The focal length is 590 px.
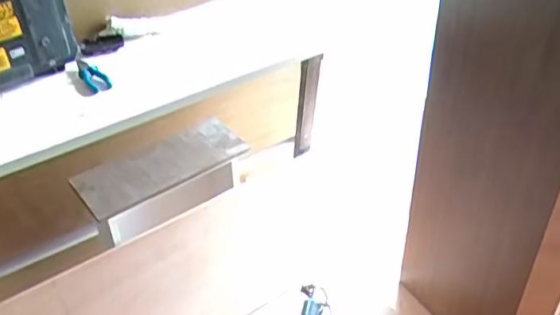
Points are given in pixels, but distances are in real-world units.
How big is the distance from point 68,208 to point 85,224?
79 millimetres

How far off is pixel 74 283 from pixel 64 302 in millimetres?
56

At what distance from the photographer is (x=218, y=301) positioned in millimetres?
1784

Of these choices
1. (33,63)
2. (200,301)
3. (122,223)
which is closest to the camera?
(33,63)

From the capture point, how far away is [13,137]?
4.377ft

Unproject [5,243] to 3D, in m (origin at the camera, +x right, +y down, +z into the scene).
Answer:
(-0.793, 0.250, 1.697)

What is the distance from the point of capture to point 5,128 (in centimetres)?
132.9

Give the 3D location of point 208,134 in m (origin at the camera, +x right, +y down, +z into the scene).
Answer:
(-0.205, -0.064, 1.666)

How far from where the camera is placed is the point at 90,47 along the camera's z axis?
1.477m

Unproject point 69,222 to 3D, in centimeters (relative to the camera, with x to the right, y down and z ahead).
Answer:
(-60.9, 18.8, 169.8)

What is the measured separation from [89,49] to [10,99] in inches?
9.20

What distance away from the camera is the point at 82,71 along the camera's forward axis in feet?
4.594

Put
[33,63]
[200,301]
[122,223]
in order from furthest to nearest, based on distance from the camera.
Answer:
[200,301] > [122,223] > [33,63]

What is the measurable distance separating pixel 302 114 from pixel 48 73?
67.6 centimetres

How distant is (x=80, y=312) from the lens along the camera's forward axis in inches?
60.33

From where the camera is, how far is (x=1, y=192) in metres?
1.596

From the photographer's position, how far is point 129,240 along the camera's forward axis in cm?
159.8

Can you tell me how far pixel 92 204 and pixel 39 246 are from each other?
353 mm

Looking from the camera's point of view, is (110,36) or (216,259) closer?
(110,36)

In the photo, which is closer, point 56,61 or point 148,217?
point 56,61

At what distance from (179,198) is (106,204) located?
9.05 inches

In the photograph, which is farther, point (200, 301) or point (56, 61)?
point (200, 301)

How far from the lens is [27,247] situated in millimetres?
1724
